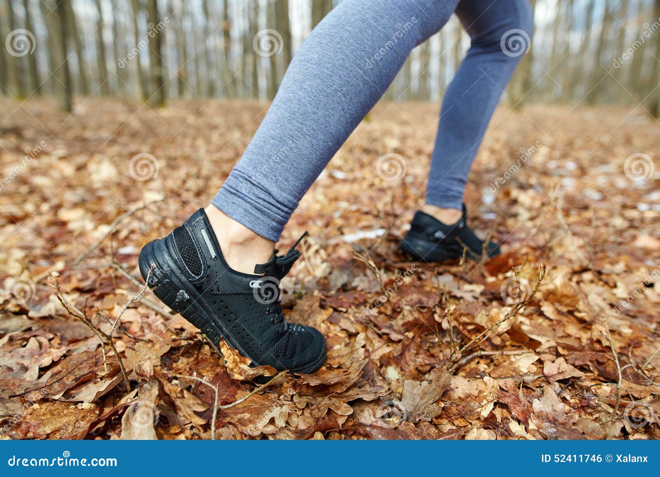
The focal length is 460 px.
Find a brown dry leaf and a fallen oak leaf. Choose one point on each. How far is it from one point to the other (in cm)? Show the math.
Brown dry leaf: at (57, 420), depth ≈ 49.8 cm
Fallen oak leaf: at (241, 365), depth ≈ 55.4 cm
Difference in the image plane ≈ 19.3 cm
Depth difference = 55.4 − 49.8 = 5.6 cm
Straight-line distance = √(difference in the image plane² + depth difference²) = √(19.3² + 5.6²) = 20.1 cm
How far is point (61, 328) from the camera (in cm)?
68.2
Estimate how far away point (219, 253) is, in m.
0.531
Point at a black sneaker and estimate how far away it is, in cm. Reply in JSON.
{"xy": [230, 297], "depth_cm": 54.5}
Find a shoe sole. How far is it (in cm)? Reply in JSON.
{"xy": [192, 301], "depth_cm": 54.2}
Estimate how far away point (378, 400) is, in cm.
53.7
